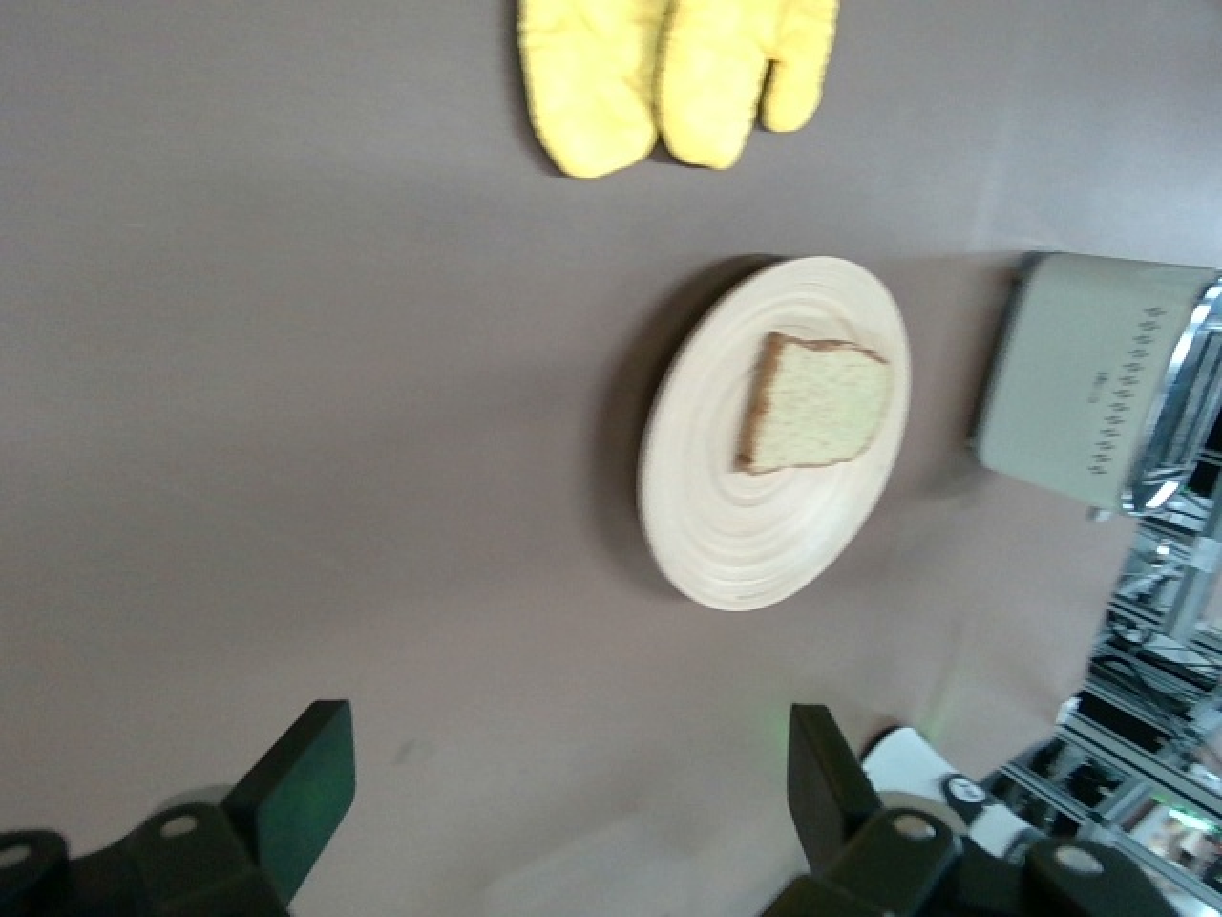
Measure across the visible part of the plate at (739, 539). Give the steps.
Real span ≈ 29.2 cm
Opposite edges: (691, 598), (857, 267)
Apparent span = √((857 - 691)² + (598 - 267)²) = 370 px
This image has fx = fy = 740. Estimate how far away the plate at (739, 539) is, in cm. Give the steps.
Depth = focal length · real span / apparent span = 740 · 29.2 / 370 = 58.4 cm
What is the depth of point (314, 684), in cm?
47.4
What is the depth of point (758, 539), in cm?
65.1
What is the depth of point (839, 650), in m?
0.848
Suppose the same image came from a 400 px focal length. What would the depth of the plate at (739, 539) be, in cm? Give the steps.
Depth = focal length · real span / apparent span = 400 · 29.2 / 370 = 31.6 cm
